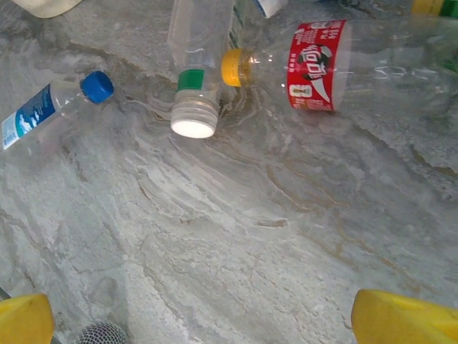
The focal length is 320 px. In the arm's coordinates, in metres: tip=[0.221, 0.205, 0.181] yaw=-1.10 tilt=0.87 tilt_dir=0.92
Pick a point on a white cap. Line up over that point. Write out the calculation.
White cap: pixel (267, 8)
Where the gripper would land: (306, 295)
Gap right in the picture ~ 0.004 m
Gap up in the picture ~ 0.229 m
Picture right, in the arm's axes = (cos(yaw), sin(yaw)) = (cos(-1.10), sin(-1.10)) = (0.454, -0.891)
Picture up, in the arm's axes = (-sin(yaw), cos(yaw)) = (0.891, 0.454)
Move = gap right * picture right + gap up * picture up = 0.004 * (0.454, -0.891) + 0.229 * (0.891, 0.454) = (0.206, 0.100) m
New position = tip + move = (0.221, 0.205) + (0.206, 0.100) = (0.427, 0.305) m
Length of the move = sqrt(0.206**2 + 0.100**2) = 0.229 m
Already lined up (within 0.02 m)? 0.229 >= 0.02, so no
